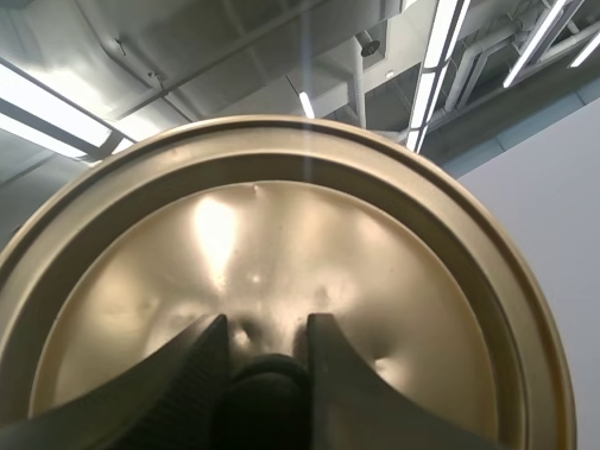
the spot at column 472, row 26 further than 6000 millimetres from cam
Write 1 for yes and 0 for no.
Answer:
0
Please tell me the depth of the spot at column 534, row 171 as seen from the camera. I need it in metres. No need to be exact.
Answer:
0.40 metres, roughly.
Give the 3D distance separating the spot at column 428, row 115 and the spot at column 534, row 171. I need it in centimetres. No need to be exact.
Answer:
236 centimetres or so.
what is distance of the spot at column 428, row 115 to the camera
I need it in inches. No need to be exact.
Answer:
Approximately 103 inches.
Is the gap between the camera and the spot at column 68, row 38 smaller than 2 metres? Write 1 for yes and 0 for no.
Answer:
1
